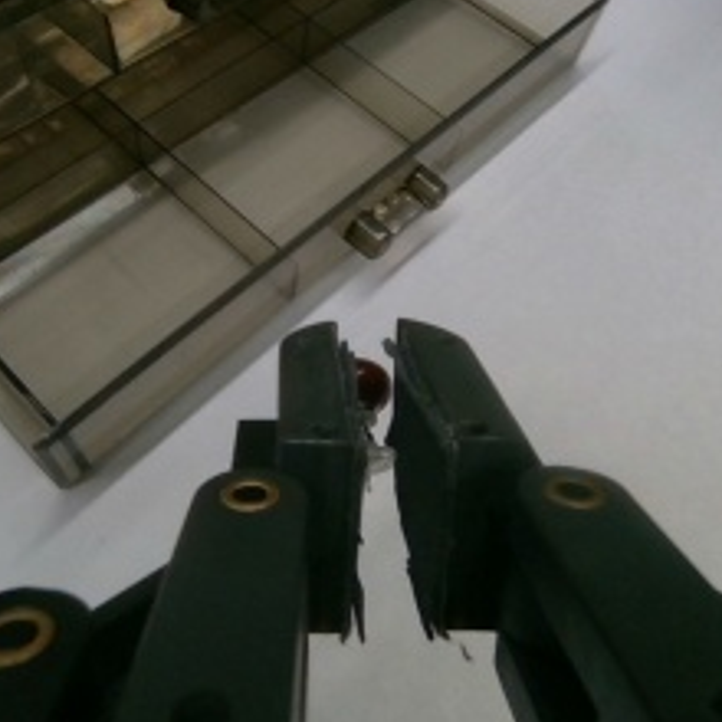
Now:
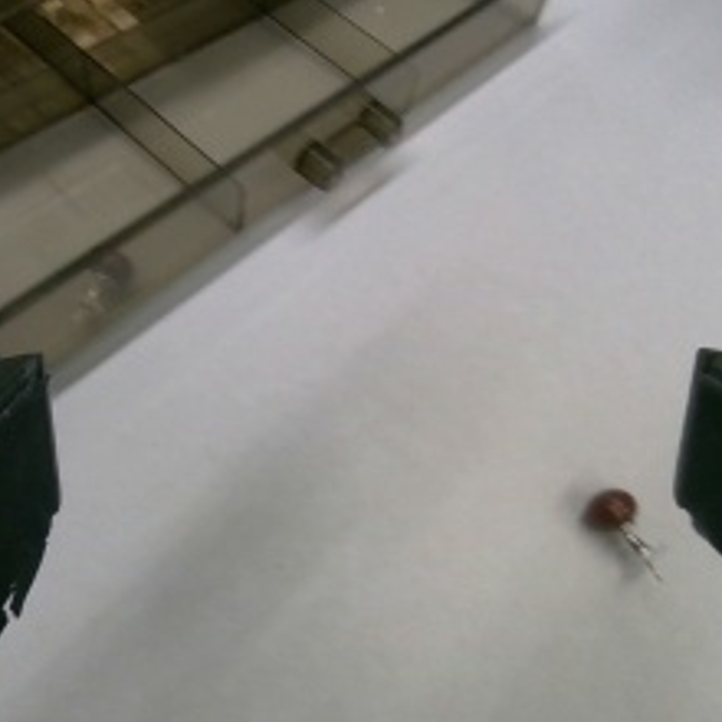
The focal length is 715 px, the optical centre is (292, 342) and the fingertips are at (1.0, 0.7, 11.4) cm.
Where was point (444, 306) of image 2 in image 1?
[490, 369]
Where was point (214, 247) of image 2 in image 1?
[270, 315]
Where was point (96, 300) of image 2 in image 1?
[166, 380]
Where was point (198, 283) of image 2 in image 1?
[256, 351]
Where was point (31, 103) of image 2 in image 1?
[88, 173]
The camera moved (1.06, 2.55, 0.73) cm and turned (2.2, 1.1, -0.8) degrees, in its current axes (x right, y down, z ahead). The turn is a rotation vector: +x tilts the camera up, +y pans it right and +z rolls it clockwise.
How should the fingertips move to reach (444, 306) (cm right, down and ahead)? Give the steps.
In image 1: (490, 369)
Lens distortion: small
Without the rotation = (490, 369) rotated by (-2.2, -1.1, 0.8) degrees = (475, 399)
Shift in y = 399 - 306 = 93 px
Pixels from centre = 399 - 342 = 57 px
Depth = (focal length * move down - pixels from centre * move ahead) / shift = (715 * 2.55 - 57 * 0.73) / 93 = (1823.25 - 41.61) / 93 = 1781.64 / 93 = 19.2 cm
Right of the camera = (x - centre x) * depth / focal length = (444 - 292) * 19.2 / 715 = 4.1 cm
Down from the camera = (y - centre y) * depth / focal length = (306 - 342) * 19.2 / 715 = -1.0 cm
Offset = (right, down, depth) - fingertips = (4.1, -1.0, 19.2) - (1.0, 0.7, 11.4) = (3.1, -1.7, 7.8) cm
Between the fingers? no
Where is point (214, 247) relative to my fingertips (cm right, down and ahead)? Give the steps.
In image 1: (270, 315)
Lens distortion: small
Without the rotation = (270, 315) rotated by (-2.2, -1.1, 0.8) degrees = (256, 342)
Shift in y = 342 - 247 = 95 px
Pixels from centre = 342 - 342 = 0 px
Depth = (focal length * move down - pixels from centre * move ahead) / shift = (715 * 2.55 - 0 * 0.73) / 95 = (1823.25 - 0) / 95 = 1823.25 / 95 = 19.2 cm
Right of the camera = (x - centre x) * depth / focal length = (214 - 292) * 19.2 / 715 = -2.1 cm
Down from the camera = (y - centre y) * depth / focal length = (247 - 342) * 19.2 / 715 = -2.6 cm
Offset = (right, down, depth) - fingertips = (-2.1, -2.6, 19.2) - (1.0, 0.7, 11.4) = (-3.1, -3.3, 7.8) cm
Between the fingers? no
